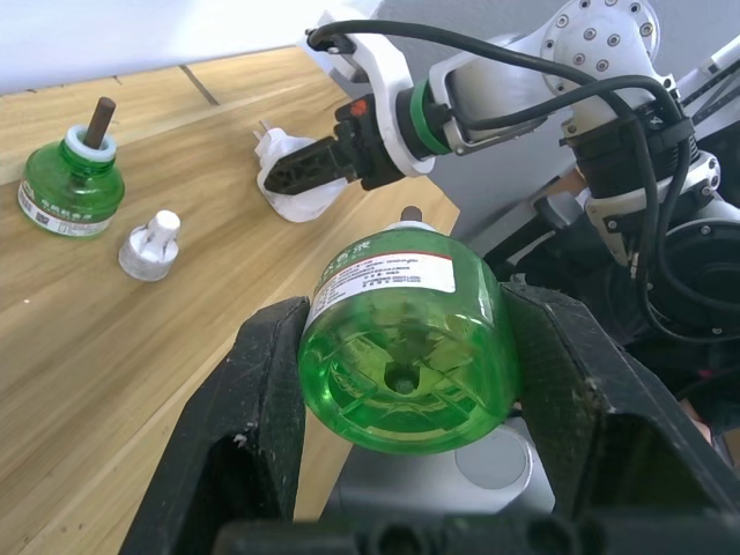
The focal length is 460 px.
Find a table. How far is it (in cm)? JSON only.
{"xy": [138, 335], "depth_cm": 24.2}
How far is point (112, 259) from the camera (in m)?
0.255
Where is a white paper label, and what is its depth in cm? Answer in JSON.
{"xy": [387, 272], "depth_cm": 8.7}
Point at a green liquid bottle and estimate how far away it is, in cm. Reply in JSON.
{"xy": [405, 347], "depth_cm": 8.2}
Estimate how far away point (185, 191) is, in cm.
30.7
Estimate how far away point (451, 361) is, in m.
0.082
